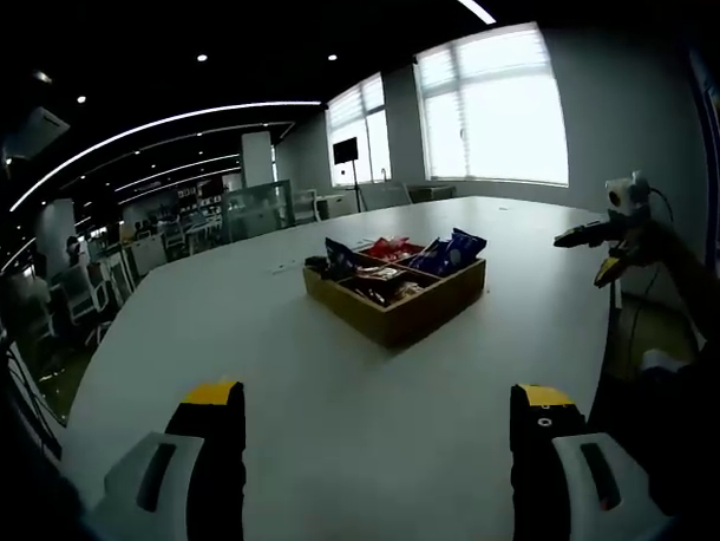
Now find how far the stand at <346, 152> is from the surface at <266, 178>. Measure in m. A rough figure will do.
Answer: Roughly 2.61 m.
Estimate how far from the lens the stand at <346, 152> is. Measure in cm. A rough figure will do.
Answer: Roughly 348 cm.
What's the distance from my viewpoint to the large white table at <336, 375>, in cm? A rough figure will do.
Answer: Roughly 22 cm.
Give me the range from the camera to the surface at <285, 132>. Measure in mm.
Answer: Roughly 5507 mm.
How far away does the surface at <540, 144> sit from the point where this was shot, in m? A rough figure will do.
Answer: Roughly 1.62 m.
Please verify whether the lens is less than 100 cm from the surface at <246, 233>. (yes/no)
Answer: No.
